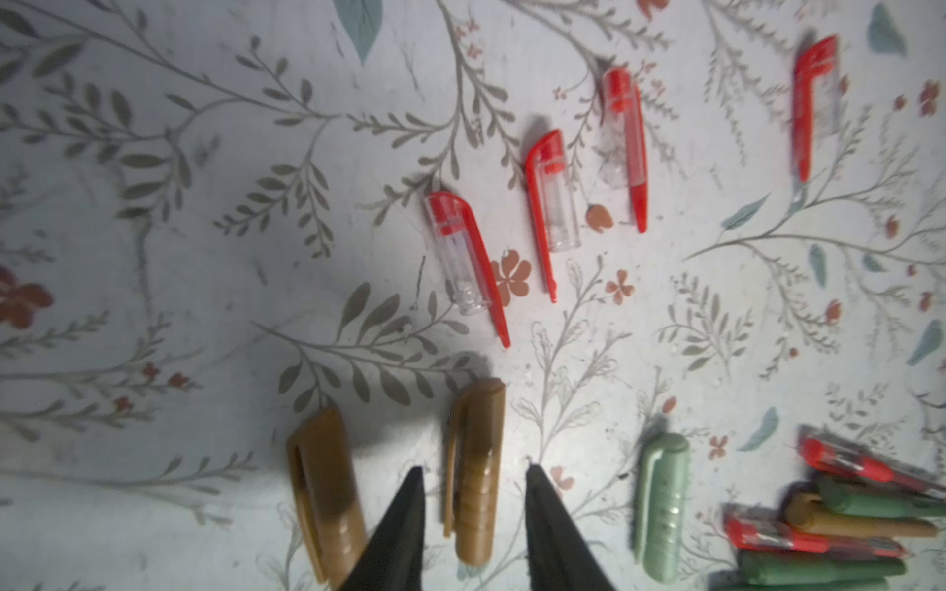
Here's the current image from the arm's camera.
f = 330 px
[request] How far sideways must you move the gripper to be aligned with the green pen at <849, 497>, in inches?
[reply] right 7.2 inches
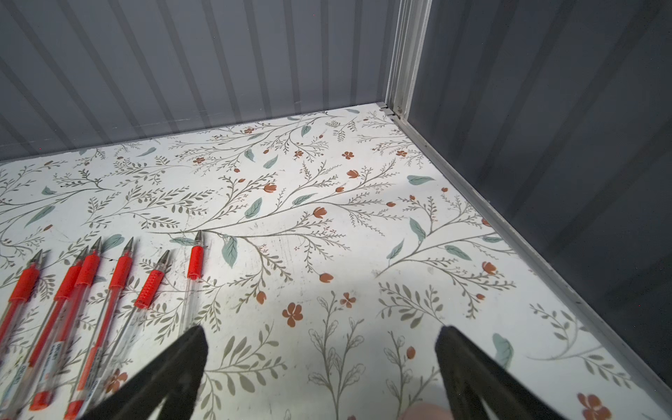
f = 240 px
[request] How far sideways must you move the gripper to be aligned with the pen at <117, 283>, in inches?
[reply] left 7.1 inches
